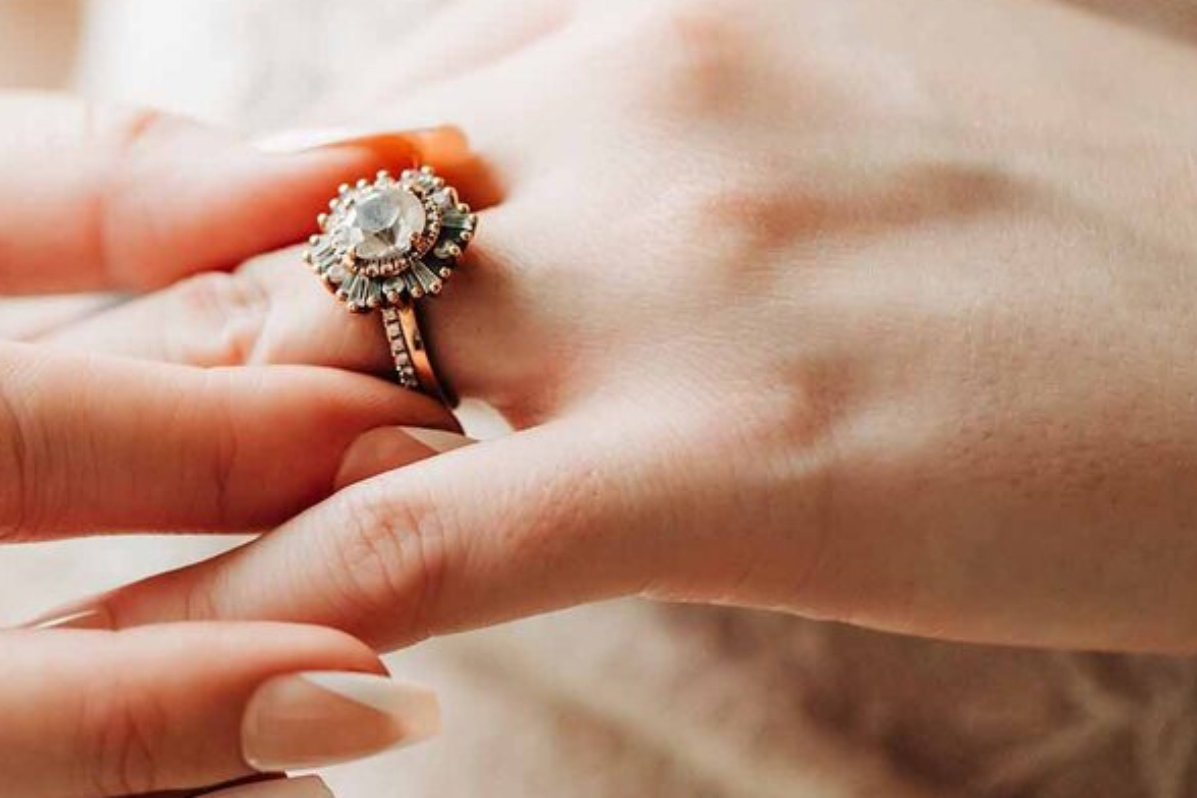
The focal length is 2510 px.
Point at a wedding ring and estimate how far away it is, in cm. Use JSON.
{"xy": [393, 261], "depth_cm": 22.2}
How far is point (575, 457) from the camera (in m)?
0.211
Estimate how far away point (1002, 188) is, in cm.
22.9
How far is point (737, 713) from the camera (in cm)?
26.5
